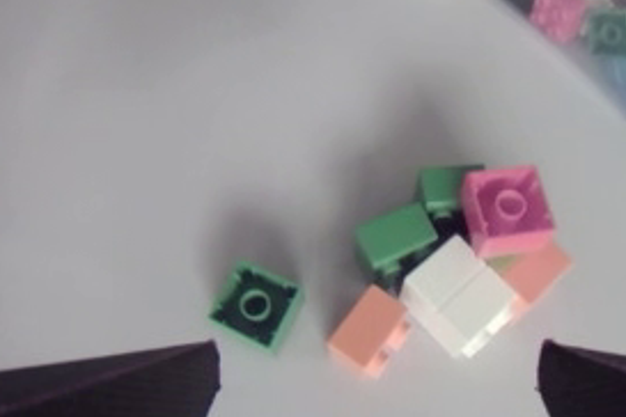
<question>To correct an aim that landed on the orange brick at column 372, row 331 when the green brick at column 255, row 308 was the target, which way in the image should it move, right or left?
[1] left [2] right</question>
<answer>1</answer>
<question>If the green brick at column 255, row 308 were pushed directly away from the orange brick at column 372, row 331, would it move to the left or right in the image?
[1] right [2] left</question>
<answer>2</answer>
